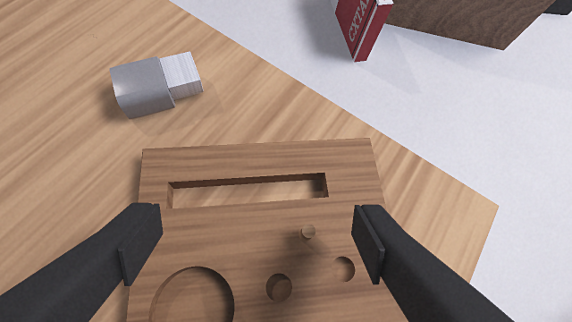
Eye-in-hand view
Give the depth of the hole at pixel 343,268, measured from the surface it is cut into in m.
0.005

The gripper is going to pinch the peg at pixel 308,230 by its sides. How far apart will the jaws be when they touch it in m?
0.006

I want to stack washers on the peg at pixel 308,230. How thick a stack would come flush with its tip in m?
0.012

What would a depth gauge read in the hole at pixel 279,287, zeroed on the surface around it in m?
0.004

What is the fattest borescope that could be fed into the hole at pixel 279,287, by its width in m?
0.011

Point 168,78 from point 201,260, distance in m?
0.095

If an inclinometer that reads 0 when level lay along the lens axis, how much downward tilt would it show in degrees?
66

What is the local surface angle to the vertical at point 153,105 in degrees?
0

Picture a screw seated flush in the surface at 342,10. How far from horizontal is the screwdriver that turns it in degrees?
0

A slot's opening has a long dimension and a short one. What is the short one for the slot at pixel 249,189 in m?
0.013

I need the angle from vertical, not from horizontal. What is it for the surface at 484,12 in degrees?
0

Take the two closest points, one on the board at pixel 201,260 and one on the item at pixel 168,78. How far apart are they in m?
0.023

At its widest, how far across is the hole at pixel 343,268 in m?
0.011

